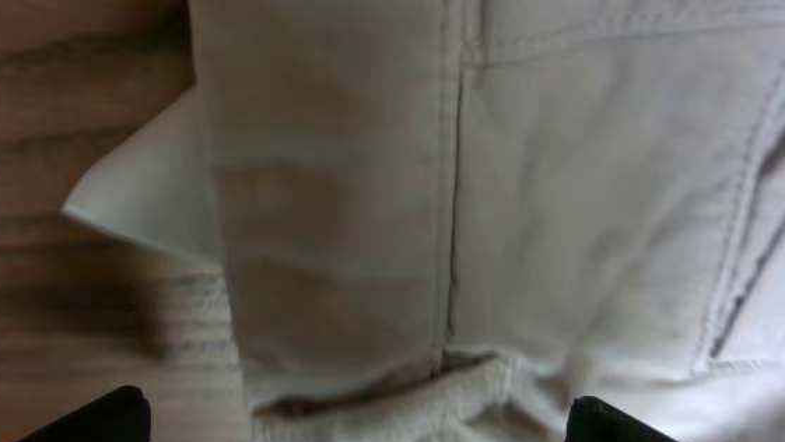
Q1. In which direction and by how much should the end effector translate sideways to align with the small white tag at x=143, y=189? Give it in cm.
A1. 3.8 to the left

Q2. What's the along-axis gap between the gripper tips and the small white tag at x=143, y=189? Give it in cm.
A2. 0.6

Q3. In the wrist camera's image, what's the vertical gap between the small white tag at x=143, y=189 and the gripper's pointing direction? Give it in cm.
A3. 4.7 up

